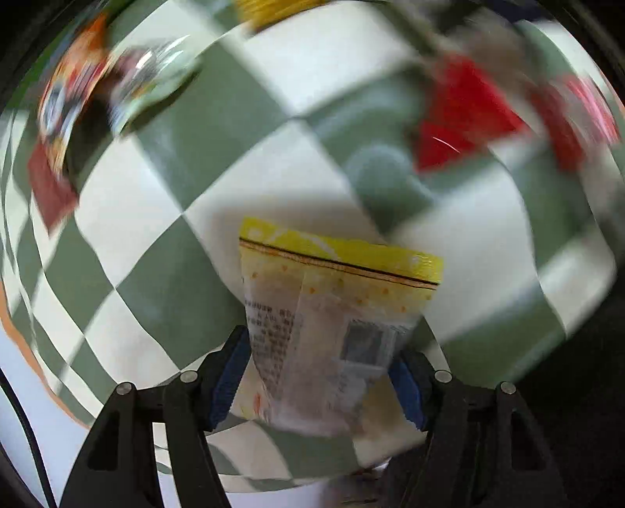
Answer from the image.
A string stretched from the spot at pixel (x=276, y=345) to the yellow-topped packet at (x=331, y=312) would measure 1.0 inches.
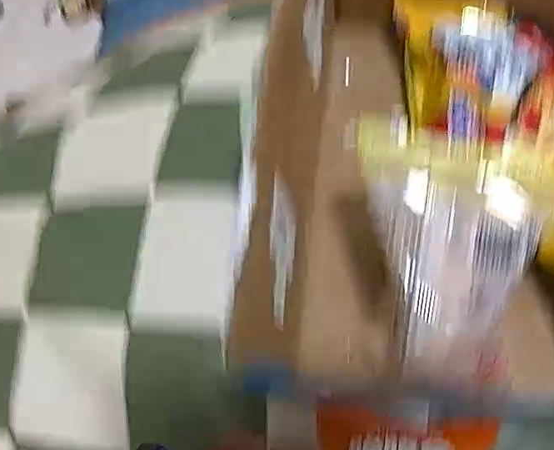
A string stretched from the spot at pixel (x=409, y=326) to the spot at pixel (x=342, y=431) would measure 2.8 inches.
